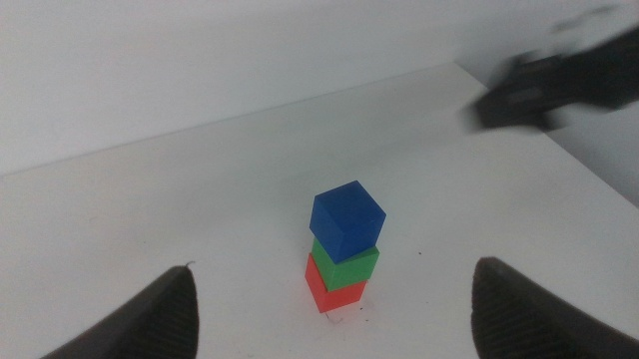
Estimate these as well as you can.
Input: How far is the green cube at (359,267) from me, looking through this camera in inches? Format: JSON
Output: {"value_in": 18.2}
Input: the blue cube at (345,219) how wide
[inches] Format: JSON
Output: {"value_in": 2.8}
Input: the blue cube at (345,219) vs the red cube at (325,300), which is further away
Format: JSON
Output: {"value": "red cube"}
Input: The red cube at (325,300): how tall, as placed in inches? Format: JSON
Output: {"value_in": 1.7}
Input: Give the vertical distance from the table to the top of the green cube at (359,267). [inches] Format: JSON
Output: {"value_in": 4.0}
